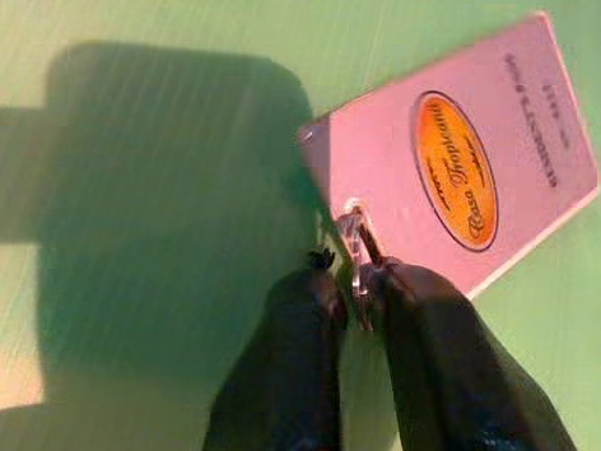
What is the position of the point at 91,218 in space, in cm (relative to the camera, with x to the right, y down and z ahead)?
(-3.7, -0.1, 9.2)

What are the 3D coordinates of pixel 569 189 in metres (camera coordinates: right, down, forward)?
(0.067, -0.009, 0.128)

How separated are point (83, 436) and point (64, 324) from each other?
1.8cm

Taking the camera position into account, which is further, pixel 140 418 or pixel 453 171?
pixel 453 171

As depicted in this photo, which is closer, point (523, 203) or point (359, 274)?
point (359, 274)

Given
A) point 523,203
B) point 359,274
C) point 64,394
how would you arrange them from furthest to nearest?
point 523,203, point 359,274, point 64,394

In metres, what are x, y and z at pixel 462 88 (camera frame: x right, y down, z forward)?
(0.042, -0.035, 0.132)

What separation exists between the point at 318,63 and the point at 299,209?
3.5cm

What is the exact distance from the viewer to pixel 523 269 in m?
0.122

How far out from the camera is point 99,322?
0.089m

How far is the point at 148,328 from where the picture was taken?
0.299 feet

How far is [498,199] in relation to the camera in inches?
5.26

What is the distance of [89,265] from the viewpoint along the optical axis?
90mm

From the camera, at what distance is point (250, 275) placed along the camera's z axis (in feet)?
0.323

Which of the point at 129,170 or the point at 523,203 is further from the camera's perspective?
the point at 523,203

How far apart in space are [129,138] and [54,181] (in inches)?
0.60

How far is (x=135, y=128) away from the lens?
9.8 cm

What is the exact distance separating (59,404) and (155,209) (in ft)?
0.119

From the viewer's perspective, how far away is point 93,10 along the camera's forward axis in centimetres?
9.8

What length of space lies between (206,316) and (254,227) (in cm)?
1.9

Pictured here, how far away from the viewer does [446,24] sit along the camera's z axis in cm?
12.6

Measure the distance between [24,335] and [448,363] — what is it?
66 millimetres

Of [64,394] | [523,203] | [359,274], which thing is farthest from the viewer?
[523,203]
